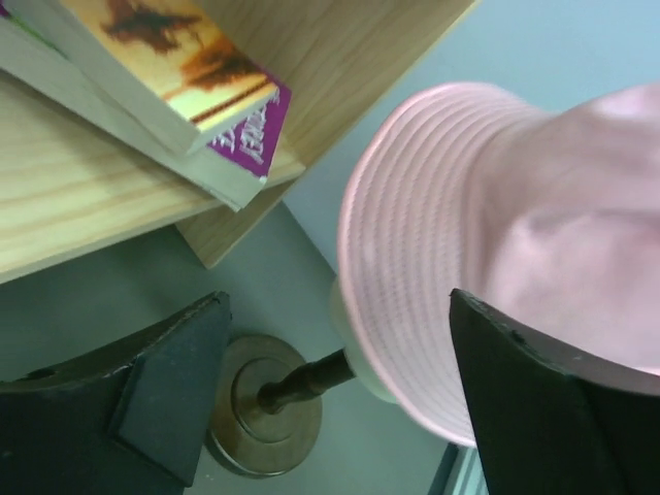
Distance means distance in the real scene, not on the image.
[request] what is distance between the point at column 255, row 335 and the point at column 635, row 113
[reply] 41.3 cm.
[request] Relative to the camera, is the point at column 568, row 457 nearer than the point at column 599, row 45? Answer yes or no.
[reply] Yes.
[request] What distance is the point at column 236, row 350 from the camera at?
[reply] 45.7 cm.
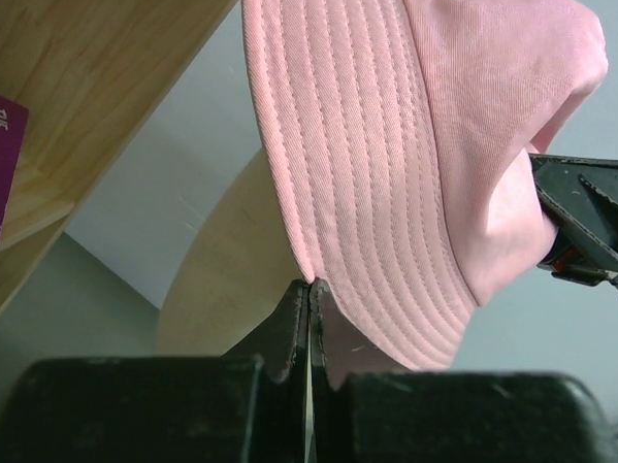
[request] what is distance between the point at column 515, row 311 and the point at column 77, row 304
[reply] 58.1 cm.
[request] Relative to the camera, is the point at column 77, row 304 nearer than the point at column 297, row 31? Answer yes or no.
[reply] No.
[request] What distance is the point at column 166, row 253 from the camera at?
[reply] 57.9 cm.
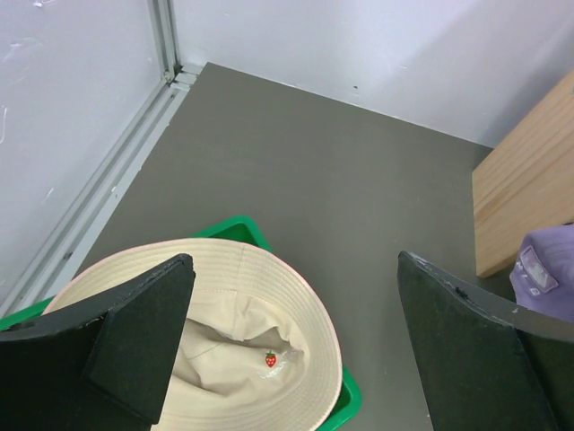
[request] what is distance between the point at column 239, row 68 and the point at column 429, row 91
[reply] 33.8 cm.
[request] Relative to the camera, is the point at column 94, row 344 nearer than the point at column 317, row 78? Answer yes or no.
[reply] Yes.
[request] What distance is the point at column 429, row 91 from the camera at?
[reply] 58.8 cm.
